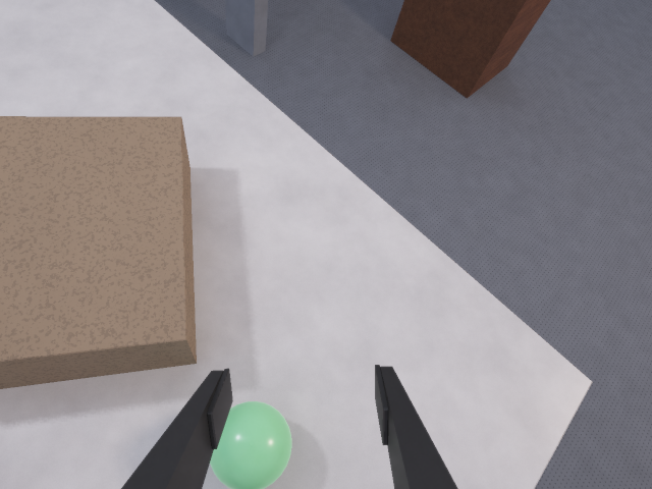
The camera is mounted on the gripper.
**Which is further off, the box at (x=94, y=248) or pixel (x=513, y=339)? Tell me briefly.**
It's pixel (x=513, y=339).

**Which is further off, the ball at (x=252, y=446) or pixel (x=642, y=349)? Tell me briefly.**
It's pixel (x=642, y=349).

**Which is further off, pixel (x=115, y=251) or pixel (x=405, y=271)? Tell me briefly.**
It's pixel (x=405, y=271).

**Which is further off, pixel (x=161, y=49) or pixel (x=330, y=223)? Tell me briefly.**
It's pixel (x=161, y=49).

